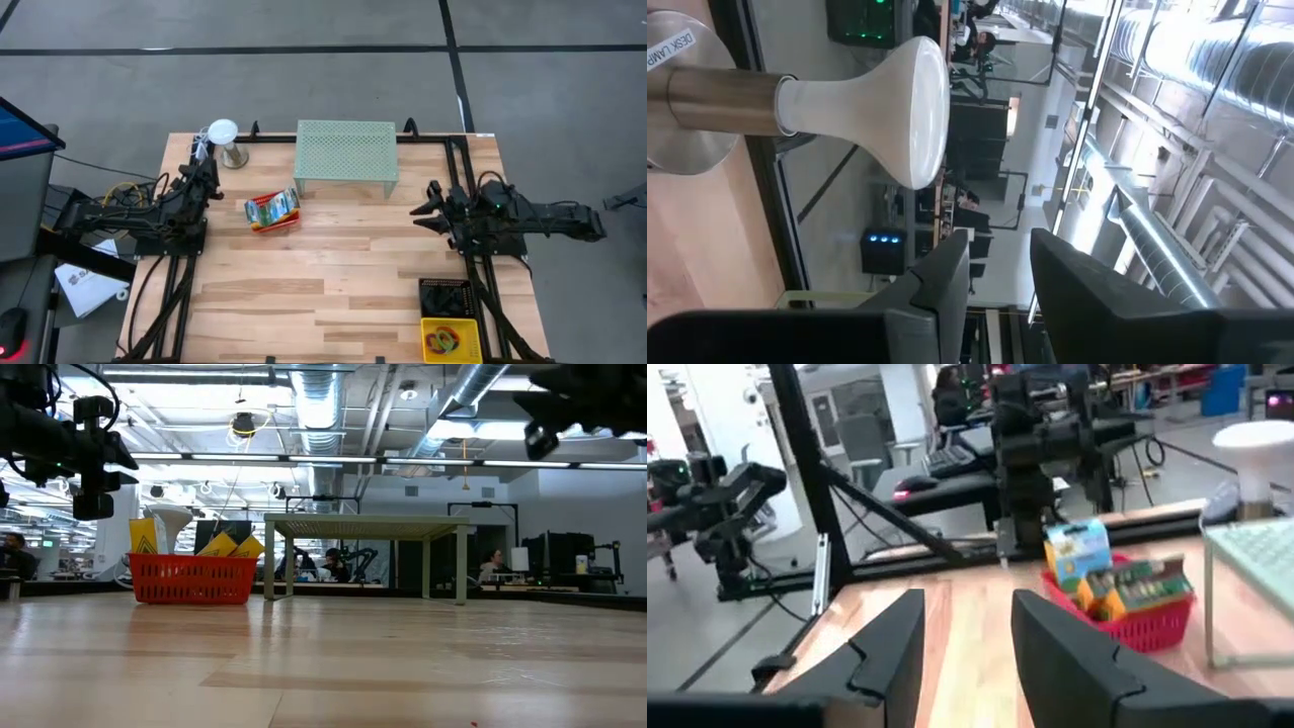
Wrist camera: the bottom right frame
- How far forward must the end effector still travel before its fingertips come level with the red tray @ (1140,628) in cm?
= 27.7
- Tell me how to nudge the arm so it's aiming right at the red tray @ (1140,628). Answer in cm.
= right 20.2, down 18.6
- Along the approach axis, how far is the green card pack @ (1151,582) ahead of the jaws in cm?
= 28.3
